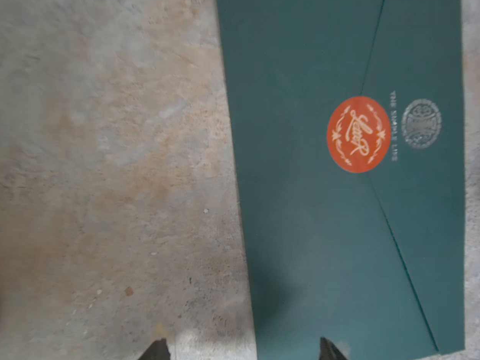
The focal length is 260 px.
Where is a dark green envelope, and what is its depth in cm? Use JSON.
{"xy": [332, 33], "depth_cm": 10.7}
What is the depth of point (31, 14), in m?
0.093
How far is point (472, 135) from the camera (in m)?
0.120
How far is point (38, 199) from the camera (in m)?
0.100
